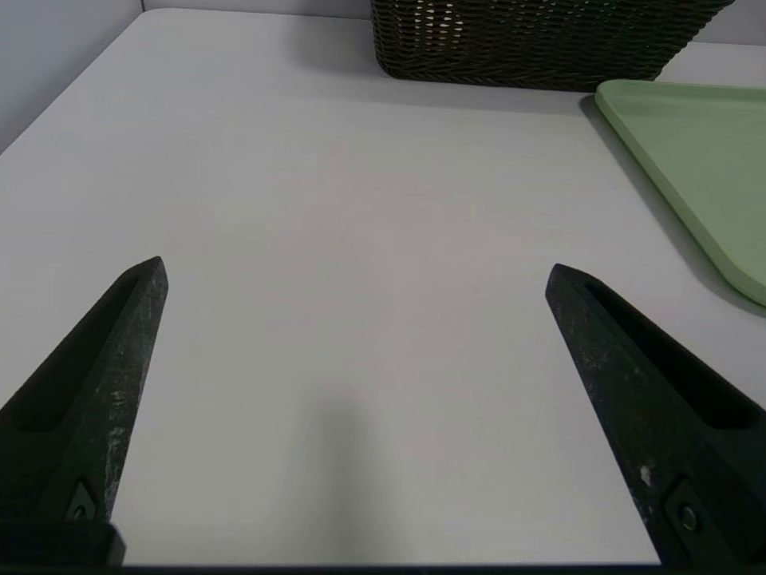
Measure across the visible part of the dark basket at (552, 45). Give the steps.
Physical size ≈ 24.1 cm
Edge pixels: (376, 45), (685, 45)
Size in the image = 685 - 376 = 309 px
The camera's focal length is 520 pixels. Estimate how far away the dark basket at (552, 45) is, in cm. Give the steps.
Distance = focal length · physical size / size in the image = 520 · 24.1 / 309 = 40.6 cm
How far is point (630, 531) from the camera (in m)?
0.174
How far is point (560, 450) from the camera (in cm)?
19.4
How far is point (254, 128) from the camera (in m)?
0.369
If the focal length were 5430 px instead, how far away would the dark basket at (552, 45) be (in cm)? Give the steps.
Distance = focal length · physical size / size in the image = 5430 · 24.1 / 309 = 423.5 cm
